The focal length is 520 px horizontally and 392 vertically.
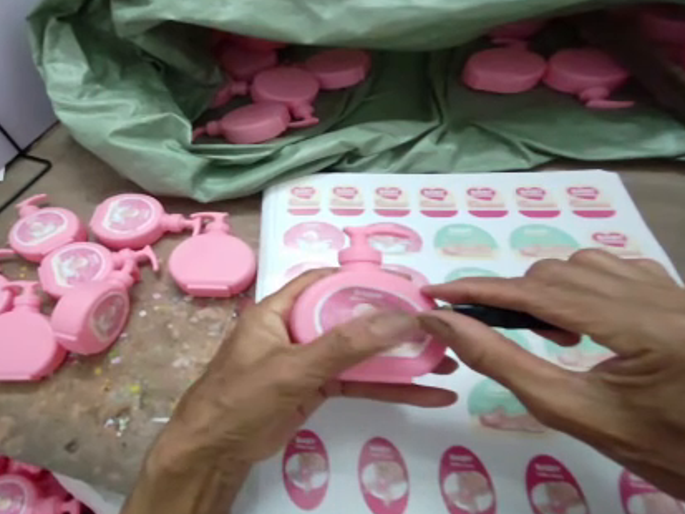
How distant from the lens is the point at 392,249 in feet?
1.349

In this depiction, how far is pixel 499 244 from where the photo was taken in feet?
1.381

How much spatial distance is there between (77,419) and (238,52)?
50.7 centimetres

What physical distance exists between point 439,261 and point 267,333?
19.0 cm

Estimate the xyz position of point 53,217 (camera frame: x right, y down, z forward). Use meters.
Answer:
(-0.248, -0.042, 0.403)

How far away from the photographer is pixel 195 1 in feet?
1.129

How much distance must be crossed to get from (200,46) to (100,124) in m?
0.166

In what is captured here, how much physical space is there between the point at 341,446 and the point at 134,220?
256mm

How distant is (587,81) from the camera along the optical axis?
0.536m

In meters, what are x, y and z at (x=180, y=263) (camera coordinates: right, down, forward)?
(-0.122, 0.008, 0.386)

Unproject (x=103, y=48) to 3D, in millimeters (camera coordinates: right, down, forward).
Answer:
(-217, -263, 427)

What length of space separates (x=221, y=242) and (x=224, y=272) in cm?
3.4

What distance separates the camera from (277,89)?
50.9 centimetres

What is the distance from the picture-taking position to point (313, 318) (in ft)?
0.808

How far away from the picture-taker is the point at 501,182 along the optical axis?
0.456 meters

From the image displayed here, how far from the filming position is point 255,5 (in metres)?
0.360

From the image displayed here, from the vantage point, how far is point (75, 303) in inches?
12.63
